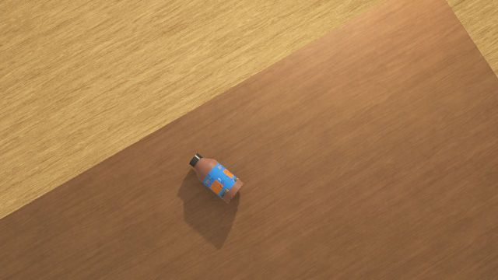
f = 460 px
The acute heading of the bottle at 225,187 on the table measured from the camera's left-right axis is 39°.
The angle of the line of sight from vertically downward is 7°.
